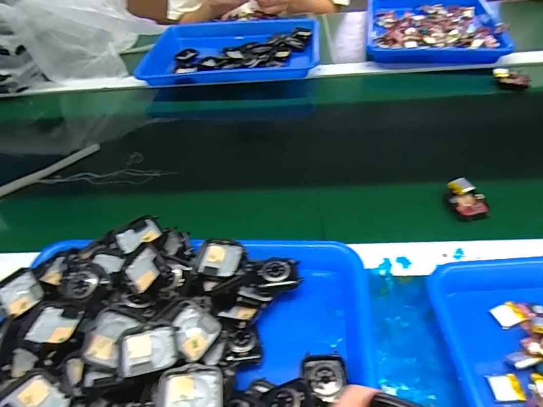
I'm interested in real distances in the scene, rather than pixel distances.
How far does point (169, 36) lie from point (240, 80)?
245mm

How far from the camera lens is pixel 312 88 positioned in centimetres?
73.2

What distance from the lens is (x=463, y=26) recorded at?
0.731 metres

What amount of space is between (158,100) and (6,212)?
0.314 metres

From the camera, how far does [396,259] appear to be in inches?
15.08

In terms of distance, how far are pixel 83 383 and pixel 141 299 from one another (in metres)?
0.072

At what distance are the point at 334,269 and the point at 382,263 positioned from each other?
5.8 cm

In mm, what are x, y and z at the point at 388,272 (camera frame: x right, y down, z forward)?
(117, 70, 375)

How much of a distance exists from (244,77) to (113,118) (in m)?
0.366

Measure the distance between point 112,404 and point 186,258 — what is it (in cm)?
12.6

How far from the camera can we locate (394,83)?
0.725m

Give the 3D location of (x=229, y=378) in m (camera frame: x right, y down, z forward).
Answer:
(-0.030, 0.127, 0.273)

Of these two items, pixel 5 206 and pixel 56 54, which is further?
pixel 56 54

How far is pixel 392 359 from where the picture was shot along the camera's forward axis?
0.313 metres

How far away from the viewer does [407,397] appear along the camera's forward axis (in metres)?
0.293

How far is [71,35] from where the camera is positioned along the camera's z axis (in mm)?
763

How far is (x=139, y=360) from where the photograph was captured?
0.281 meters

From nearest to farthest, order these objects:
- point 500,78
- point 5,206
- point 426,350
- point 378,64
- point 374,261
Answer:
point 426,350 < point 374,261 < point 5,206 < point 500,78 < point 378,64

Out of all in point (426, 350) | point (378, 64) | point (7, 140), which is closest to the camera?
point (426, 350)

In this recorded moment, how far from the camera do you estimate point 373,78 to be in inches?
28.71

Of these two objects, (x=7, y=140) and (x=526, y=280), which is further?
(x=7, y=140)

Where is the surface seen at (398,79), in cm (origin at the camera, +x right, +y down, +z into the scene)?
(24.3, -23.9, 71.9)

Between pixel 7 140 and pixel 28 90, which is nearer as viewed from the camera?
pixel 28 90
